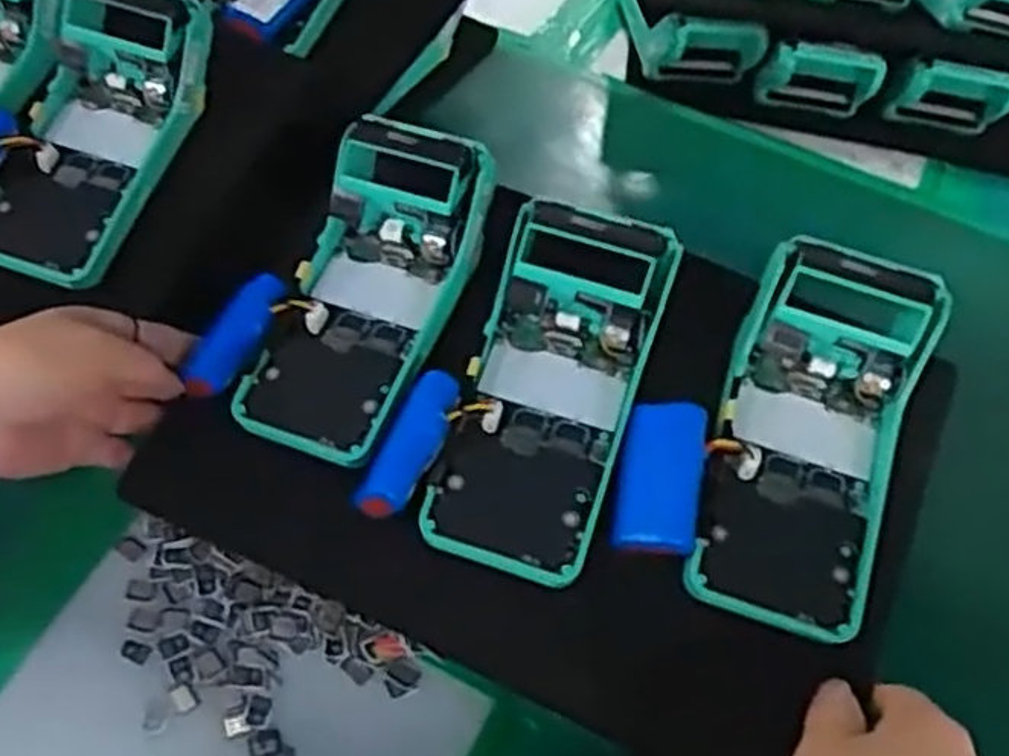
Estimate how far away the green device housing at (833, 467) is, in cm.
45.7
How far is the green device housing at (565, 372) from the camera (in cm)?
47.1
